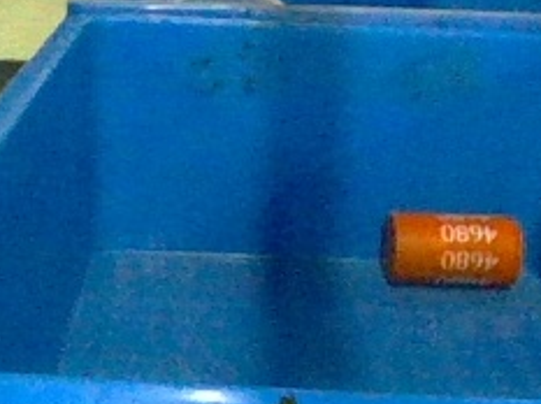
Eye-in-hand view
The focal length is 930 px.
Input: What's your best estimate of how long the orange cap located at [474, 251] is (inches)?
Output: 3.3 inches.
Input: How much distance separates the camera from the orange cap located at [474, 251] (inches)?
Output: 22.2 inches.
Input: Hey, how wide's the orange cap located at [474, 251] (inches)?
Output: 1.7 inches.
